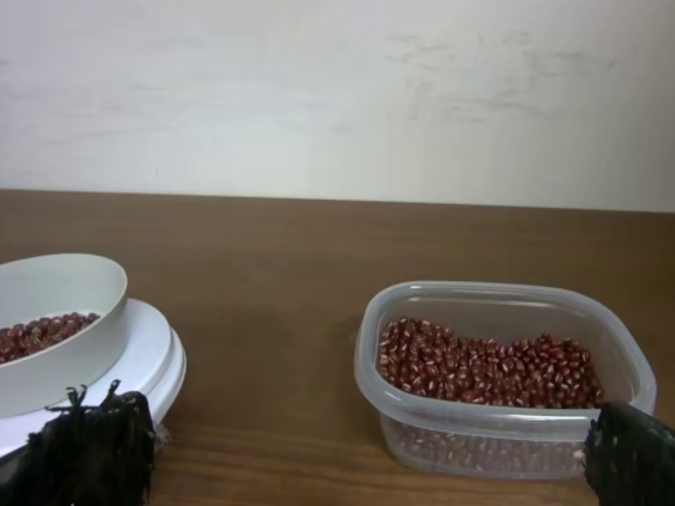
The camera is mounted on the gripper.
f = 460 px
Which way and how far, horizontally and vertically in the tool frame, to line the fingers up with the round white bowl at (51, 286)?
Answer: Shift 23.4cm to the left and 8.5cm down.
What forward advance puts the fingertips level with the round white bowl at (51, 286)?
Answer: Close to 21.0cm.
